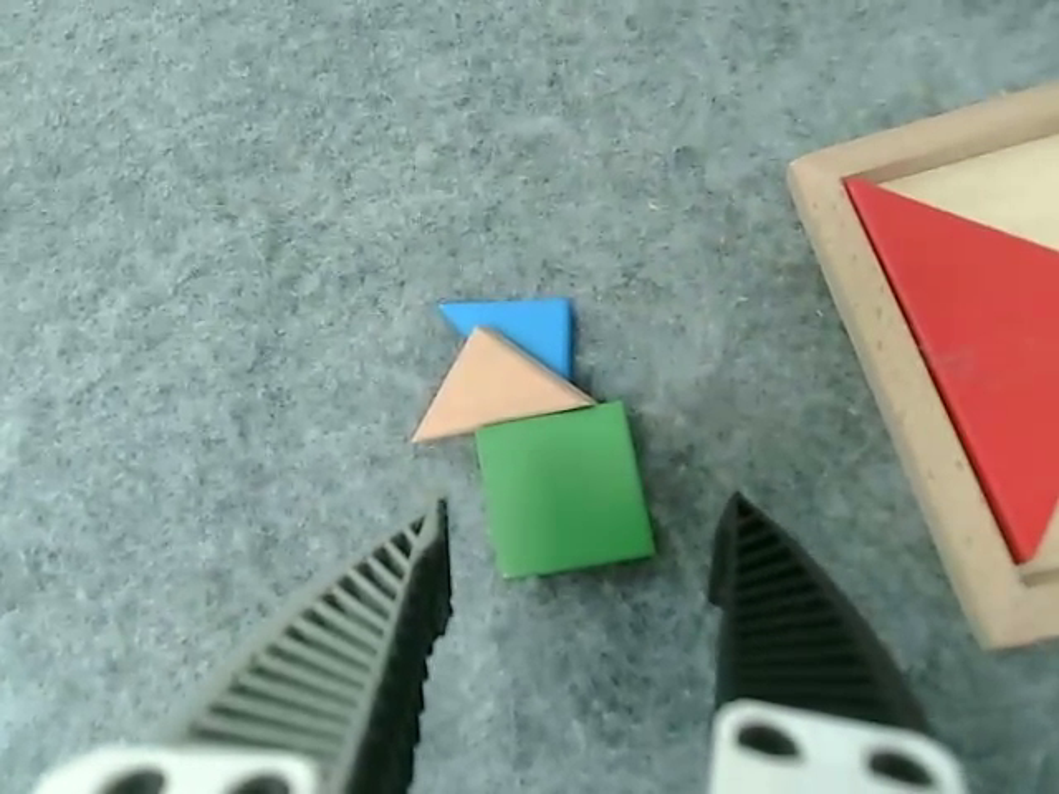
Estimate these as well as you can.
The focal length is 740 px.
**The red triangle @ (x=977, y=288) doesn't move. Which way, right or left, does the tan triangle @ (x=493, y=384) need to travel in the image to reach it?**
Right

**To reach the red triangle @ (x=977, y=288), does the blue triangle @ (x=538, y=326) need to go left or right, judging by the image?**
Right

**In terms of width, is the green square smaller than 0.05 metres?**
Yep

